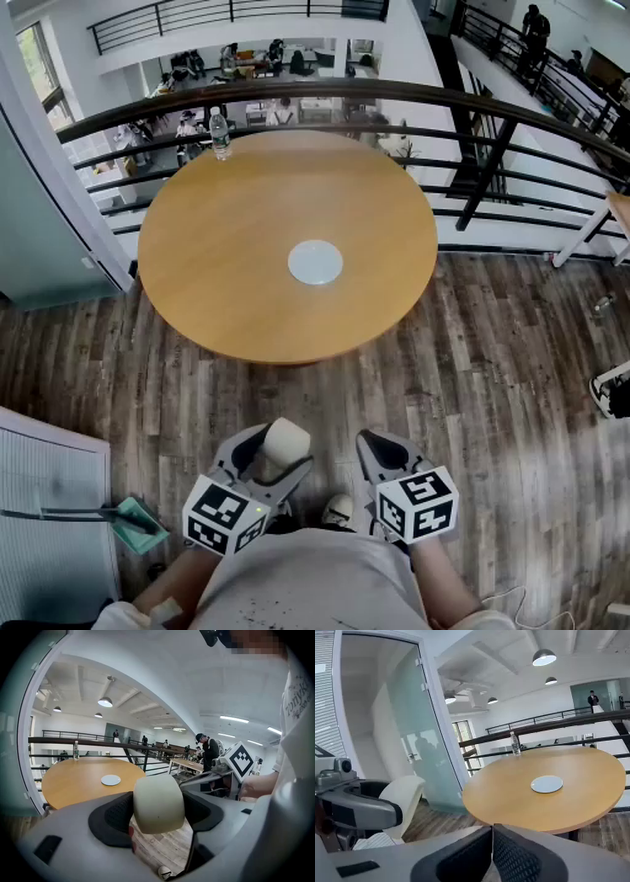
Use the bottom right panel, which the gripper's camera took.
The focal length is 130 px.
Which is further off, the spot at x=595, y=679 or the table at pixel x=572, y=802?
the spot at x=595, y=679

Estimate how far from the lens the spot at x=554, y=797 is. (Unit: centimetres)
43.7 centimetres

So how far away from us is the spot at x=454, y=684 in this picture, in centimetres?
532.7 centimetres

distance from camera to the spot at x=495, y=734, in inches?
56.4 inches

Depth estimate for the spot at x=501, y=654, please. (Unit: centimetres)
413.6 centimetres

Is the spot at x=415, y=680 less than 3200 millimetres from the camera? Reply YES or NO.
YES

